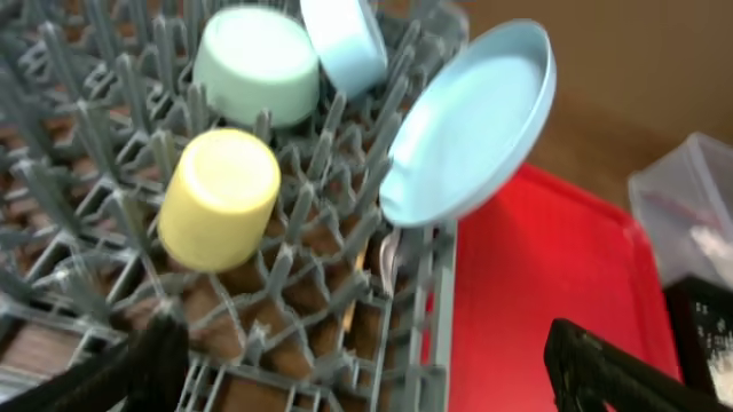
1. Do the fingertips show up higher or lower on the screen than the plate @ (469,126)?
lower
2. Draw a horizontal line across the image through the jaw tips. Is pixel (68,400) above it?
no
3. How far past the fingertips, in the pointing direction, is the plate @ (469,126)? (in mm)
253
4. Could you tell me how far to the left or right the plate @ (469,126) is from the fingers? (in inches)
right by 3.5
